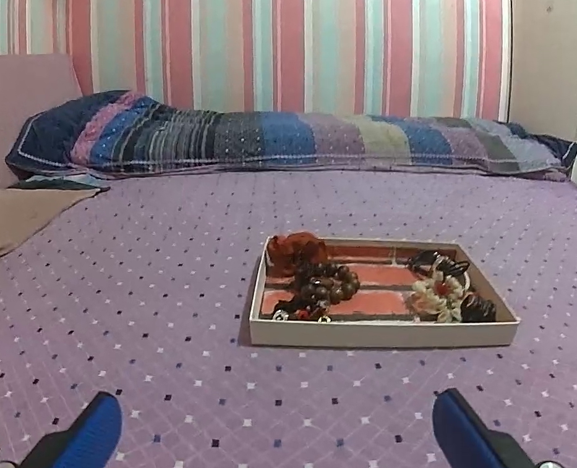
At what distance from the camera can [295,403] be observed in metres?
0.339

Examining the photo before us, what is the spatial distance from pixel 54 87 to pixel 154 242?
1.334 metres

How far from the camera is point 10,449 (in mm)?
244

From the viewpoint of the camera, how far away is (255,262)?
62.7cm

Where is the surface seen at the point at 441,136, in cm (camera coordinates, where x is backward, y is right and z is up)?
(-130.8, 56.7, 37.5)

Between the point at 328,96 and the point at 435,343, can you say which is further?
the point at 328,96

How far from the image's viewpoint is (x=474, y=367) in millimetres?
381

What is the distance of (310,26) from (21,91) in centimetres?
133.9

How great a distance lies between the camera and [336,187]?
1.050 meters

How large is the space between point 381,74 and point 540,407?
1.768 meters

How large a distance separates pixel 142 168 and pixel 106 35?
1019 mm

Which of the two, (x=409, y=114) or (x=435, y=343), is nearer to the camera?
(x=435, y=343)

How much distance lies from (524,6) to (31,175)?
242.0cm

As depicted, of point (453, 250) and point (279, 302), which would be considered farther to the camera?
point (453, 250)

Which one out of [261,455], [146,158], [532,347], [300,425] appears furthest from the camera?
[146,158]

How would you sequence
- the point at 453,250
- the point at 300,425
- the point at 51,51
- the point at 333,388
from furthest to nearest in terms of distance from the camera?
the point at 51,51 → the point at 453,250 → the point at 333,388 → the point at 300,425

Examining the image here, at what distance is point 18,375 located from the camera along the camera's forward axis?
0.341 metres

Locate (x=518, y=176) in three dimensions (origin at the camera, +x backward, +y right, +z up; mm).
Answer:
(-1312, 913, 255)

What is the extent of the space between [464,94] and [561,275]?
151.9 cm

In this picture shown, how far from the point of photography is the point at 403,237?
719 mm

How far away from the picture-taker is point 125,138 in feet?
4.133

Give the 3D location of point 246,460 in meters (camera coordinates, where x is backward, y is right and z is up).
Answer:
(-0.275, -0.034, -0.187)

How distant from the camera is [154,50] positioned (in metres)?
1.677
